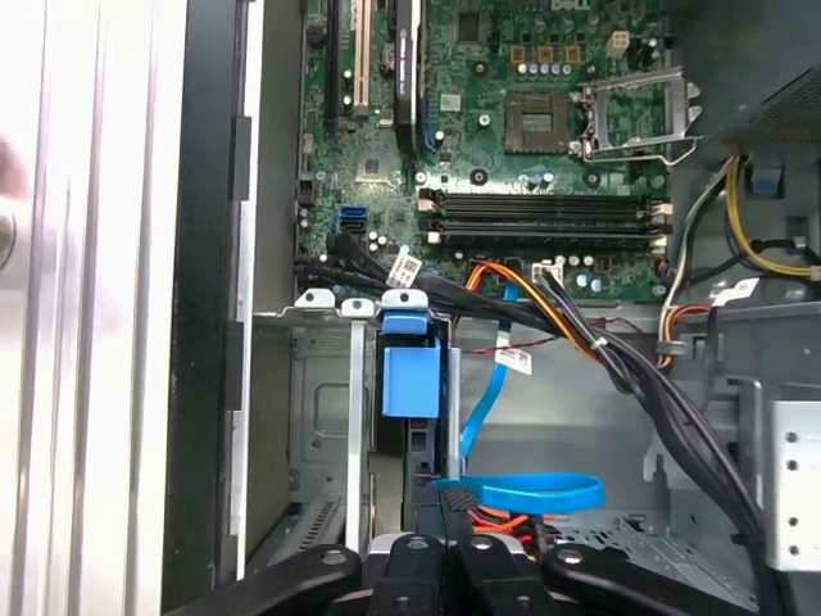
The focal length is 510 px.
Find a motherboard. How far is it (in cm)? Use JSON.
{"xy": [445, 118], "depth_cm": 34.2}
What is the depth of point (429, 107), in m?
0.34
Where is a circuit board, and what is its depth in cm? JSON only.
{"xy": [506, 58], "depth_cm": 34.2}
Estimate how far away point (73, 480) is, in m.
0.35
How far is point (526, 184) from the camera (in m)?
0.34
